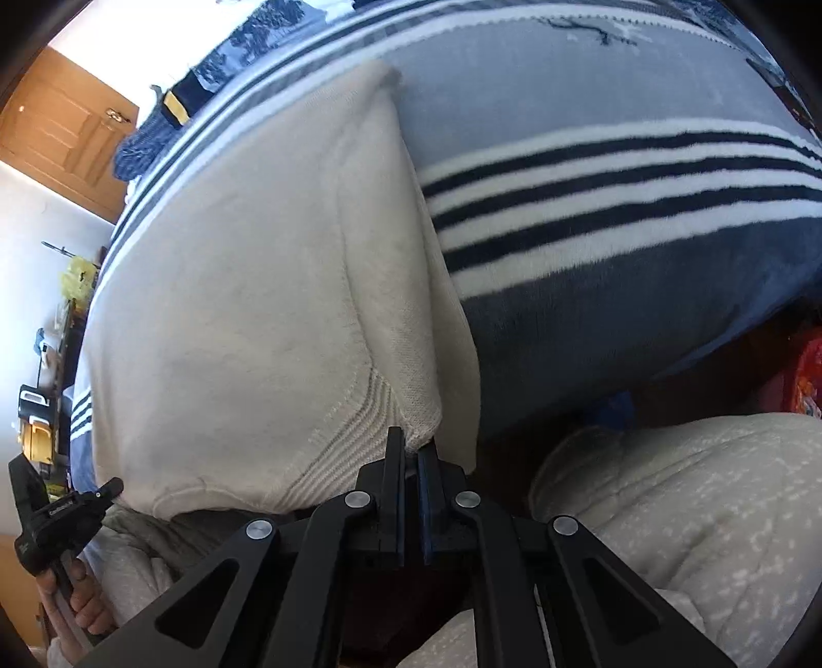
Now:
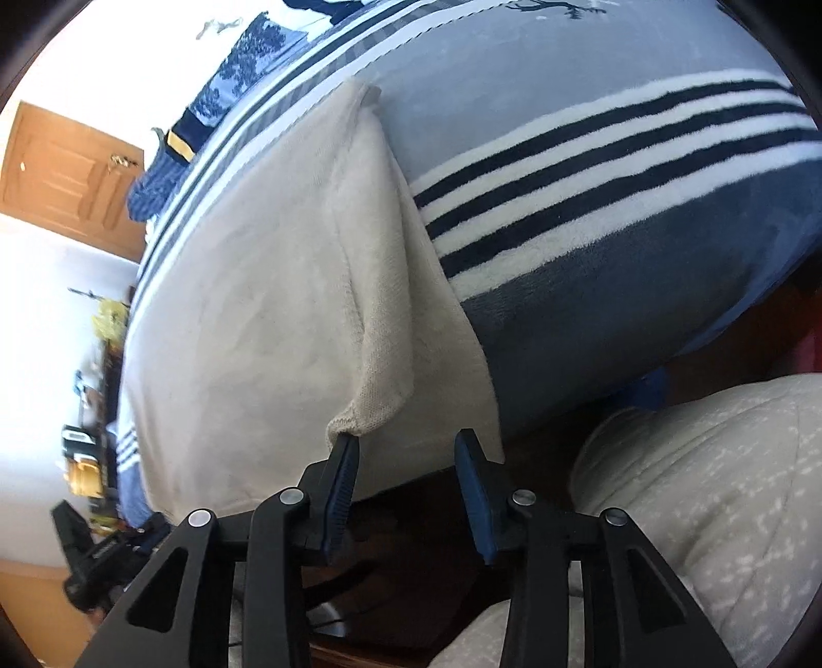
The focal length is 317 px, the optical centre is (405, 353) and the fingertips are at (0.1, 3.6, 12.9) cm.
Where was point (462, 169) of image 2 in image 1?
[474, 168]
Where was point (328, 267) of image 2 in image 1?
[322, 250]
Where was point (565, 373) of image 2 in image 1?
[556, 384]
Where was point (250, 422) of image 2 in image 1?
[216, 404]
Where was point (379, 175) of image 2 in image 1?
[392, 160]
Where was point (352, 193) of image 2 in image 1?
[359, 176]
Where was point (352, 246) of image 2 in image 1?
[354, 230]
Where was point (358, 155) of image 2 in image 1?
[369, 137]
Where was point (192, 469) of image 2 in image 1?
[148, 447]
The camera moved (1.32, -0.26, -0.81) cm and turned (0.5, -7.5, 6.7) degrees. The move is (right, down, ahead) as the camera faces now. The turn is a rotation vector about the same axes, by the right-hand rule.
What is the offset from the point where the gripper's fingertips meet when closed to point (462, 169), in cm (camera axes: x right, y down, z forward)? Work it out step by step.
Same point in image 1: (474, 168)
Lens distortion: large, but it mostly cancels out here
With the camera's turn undone = (474, 168) rotated by (-0.5, 7.5, -6.7) degrees = (495, 156)
Disparity in x = 495 - 462 = 33 px
Pixels from centre = 495 - 405 = 90 px
Depth = (focal length * move right - pixels from centre * move ahead) / disparity = (317 * 1.32 - 90 * (-0.81)) / 33 = (418.44 - (-72.9)) / 33 = 491.34 / 33 = 14.9 cm
Right of the camera: about 3.0 cm
Down from the camera: about -9.9 cm
From the fingertips = (right, down, depth) - fingertips = (3.0, -9.9, 14.9) - (0.1, 3.6, 12.9) = (2.9, -13.5, 2.0) cm
Between the fingers? no
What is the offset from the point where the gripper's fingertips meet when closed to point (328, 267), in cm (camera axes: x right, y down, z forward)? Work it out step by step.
Same point in image 1: (322, 250)
Lens distortion: too large to triangulate
Depth: about 17.5 cm
Right of the camera: about -4.5 cm
Down from the camera: about -4.9 cm
From the fingertips = (right, down, depth) - fingertips = (-4.5, -4.9, 17.5) - (0.1, 3.6, 12.9) = (-4.6, -8.5, 4.6) cm
Between the fingers? no
